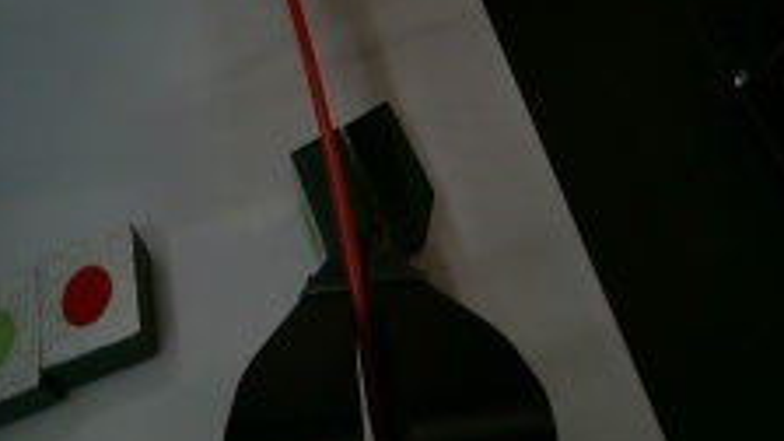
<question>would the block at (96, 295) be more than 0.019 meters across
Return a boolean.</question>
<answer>true</answer>
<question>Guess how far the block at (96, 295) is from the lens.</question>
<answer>192 millimeters</answer>
